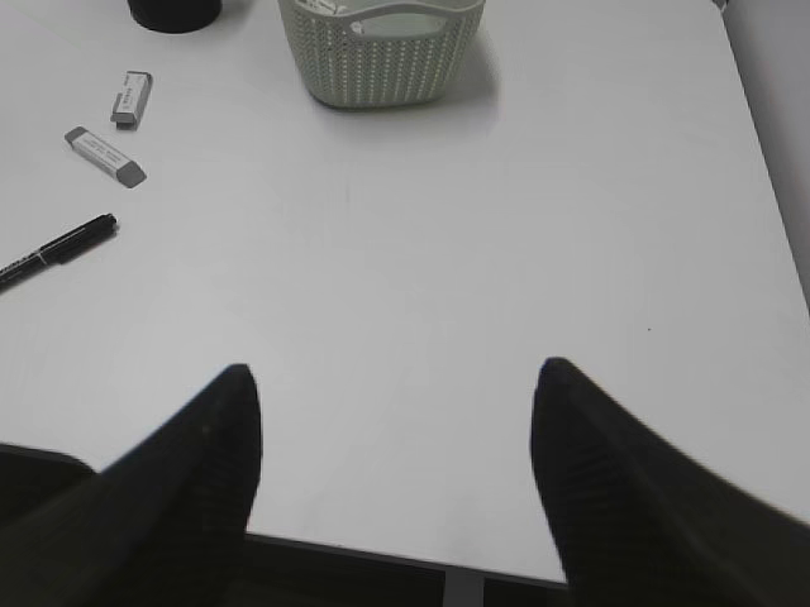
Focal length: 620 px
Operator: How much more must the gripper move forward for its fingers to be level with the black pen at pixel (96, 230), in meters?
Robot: Approximately 0.280 m.
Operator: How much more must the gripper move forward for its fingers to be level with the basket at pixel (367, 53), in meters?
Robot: Approximately 0.369 m.
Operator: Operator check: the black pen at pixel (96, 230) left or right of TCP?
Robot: Left.
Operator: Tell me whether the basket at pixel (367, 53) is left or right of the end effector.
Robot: It's left for the basket at pixel (367, 53).
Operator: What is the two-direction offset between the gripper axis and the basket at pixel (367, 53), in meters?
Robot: To line the gripper up with the basket at pixel (367, 53) in its own frame, it should move 0.017 m left and 0.037 m up.
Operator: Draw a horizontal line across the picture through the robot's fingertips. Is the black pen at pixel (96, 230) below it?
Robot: No.
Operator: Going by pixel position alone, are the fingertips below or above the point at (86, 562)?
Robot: In the frame, the fingertips are above the point at (86, 562).
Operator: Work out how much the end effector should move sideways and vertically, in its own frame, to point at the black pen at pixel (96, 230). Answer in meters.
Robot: The gripper should go 0.188 m left and 0.062 m down.
